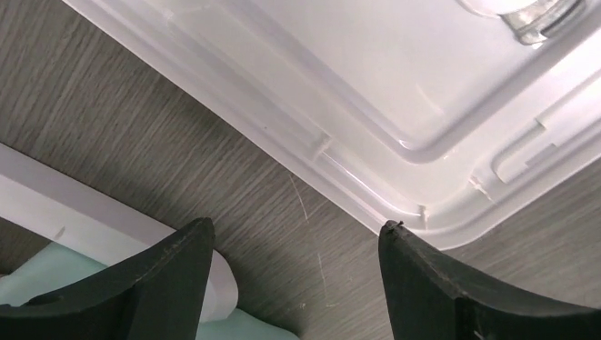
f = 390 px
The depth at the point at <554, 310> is sixty millimetres.
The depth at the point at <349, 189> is one hundred ninety-four millimetres.
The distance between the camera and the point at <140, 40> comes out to one hundred sixty-five millimetres.
